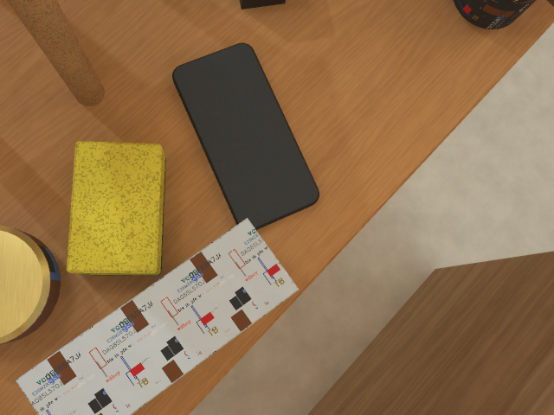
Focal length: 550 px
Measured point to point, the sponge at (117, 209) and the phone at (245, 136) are 4.6 in apart.
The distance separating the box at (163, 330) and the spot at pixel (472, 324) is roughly 26.8 in.
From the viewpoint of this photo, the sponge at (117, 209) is 15.7 in away.
